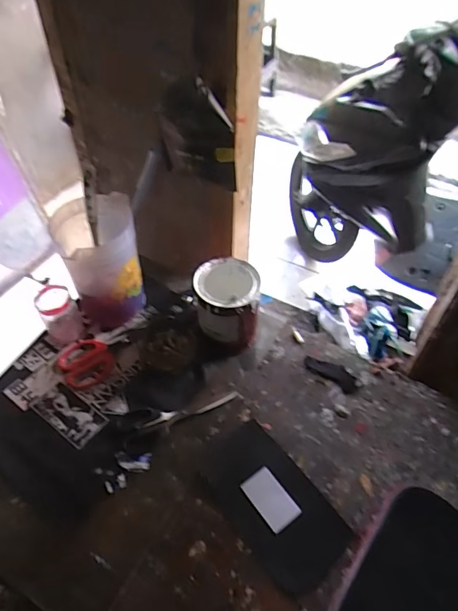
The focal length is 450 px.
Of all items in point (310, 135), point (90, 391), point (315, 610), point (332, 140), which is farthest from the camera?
point (310, 135)

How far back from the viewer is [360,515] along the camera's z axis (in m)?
0.651

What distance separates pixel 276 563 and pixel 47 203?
1.858m

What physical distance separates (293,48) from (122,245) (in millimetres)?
1797

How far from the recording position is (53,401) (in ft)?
2.480

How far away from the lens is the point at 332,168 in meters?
1.206

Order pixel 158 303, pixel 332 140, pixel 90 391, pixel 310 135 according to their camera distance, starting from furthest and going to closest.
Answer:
pixel 310 135
pixel 332 140
pixel 158 303
pixel 90 391

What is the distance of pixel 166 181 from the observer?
0.792 m

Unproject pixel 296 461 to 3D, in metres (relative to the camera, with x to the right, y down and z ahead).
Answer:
(0.104, 0.243, 0.706)

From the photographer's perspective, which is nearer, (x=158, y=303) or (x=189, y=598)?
(x=189, y=598)

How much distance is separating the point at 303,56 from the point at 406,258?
119.3 centimetres

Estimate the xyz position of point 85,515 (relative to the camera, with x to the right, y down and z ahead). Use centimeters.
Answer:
(-20.4, 30.0, 64.9)

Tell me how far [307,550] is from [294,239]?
1444 millimetres

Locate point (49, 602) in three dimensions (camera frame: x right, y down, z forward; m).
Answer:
(-0.231, 0.383, 0.585)

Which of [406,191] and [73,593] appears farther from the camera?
[406,191]

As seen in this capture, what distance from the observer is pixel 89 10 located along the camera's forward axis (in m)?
0.674

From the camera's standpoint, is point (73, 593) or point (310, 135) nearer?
point (73, 593)

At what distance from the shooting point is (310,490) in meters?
0.679

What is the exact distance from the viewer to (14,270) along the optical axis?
1858mm

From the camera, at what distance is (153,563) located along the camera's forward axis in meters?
0.615

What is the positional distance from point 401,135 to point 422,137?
47 mm

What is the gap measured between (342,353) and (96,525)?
487 millimetres

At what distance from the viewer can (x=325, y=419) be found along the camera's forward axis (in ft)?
2.442
